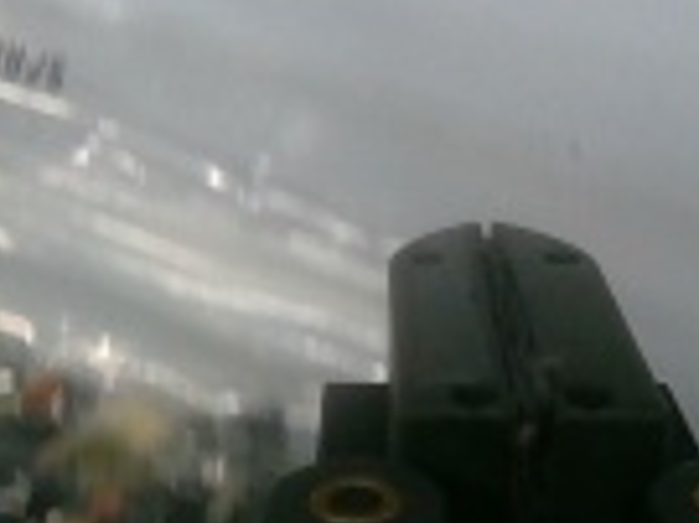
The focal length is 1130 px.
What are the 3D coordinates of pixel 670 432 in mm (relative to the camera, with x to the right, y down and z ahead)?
(23, 12, 81)

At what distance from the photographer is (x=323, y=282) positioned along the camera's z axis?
0.512ft

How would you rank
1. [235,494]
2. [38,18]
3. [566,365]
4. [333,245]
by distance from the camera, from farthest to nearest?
[38,18] > [333,245] > [235,494] > [566,365]

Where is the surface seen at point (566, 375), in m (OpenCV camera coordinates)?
(0.016, 0.008, 0.082)

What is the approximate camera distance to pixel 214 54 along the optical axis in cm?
17.6

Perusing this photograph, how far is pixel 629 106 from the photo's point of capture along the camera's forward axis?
0.537 feet

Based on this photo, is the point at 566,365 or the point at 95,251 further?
the point at 95,251

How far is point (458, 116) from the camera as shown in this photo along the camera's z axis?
16.6 cm

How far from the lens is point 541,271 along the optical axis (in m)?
0.098

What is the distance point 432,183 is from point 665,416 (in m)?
0.086

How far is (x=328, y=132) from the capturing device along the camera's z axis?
0.167m

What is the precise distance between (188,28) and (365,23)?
28 millimetres

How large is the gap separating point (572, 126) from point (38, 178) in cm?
7.9

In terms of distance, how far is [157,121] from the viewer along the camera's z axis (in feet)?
0.561

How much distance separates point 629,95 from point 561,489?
9.8cm

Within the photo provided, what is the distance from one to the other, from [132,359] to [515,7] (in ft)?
0.258

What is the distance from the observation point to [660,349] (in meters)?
0.147

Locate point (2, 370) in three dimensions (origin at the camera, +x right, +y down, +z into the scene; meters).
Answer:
(-0.046, 0.014, 0.150)

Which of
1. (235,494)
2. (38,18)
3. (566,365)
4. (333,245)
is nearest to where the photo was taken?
(566,365)

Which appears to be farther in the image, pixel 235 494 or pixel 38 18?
pixel 38 18

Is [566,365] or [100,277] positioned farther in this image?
[100,277]

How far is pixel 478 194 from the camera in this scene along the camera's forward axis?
16.0cm
